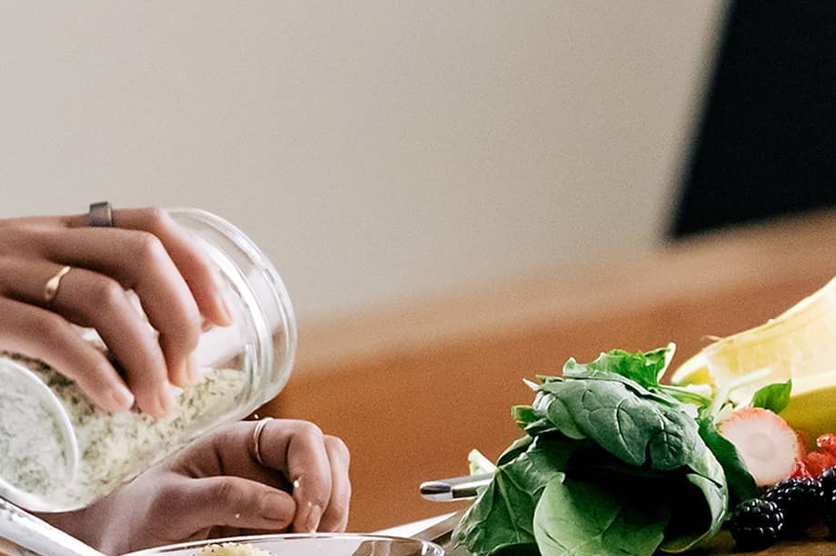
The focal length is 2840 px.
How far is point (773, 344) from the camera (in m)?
1.305
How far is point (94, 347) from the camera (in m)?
0.913
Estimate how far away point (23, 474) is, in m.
0.954
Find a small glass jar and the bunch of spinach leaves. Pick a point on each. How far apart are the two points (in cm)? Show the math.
Small glass jar: at (119, 446), depth ≈ 95.4 cm
Bunch of spinach leaves: at (605, 469), depth ≈ 109.0 cm
Gap across the image ≈ 16.6 cm
Depth gap = 109.0 − 95.4 = 13.6 cm
Distance = √(gap across the image² + depth gap²) = √(16.6² + 13.6²) = 21.5 cm
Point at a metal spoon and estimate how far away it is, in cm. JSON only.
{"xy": [56, 548], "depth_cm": 100.4}
